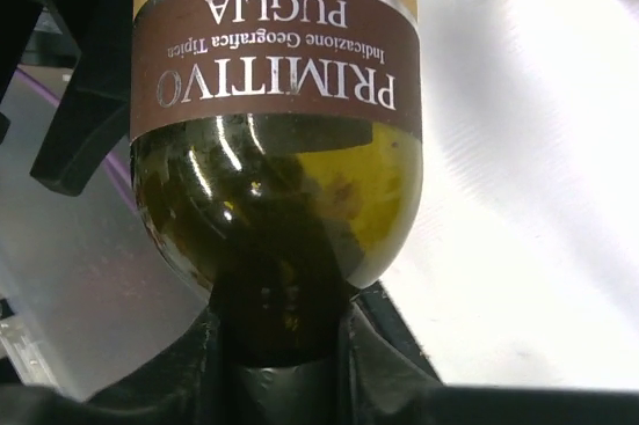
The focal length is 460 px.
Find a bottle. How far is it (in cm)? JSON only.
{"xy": [276, 114], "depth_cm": 9.6}
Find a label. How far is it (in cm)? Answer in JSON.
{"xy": [251, 38], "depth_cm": 9.7}
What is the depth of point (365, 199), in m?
0.105
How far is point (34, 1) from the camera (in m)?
0.142
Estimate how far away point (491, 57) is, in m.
0.301
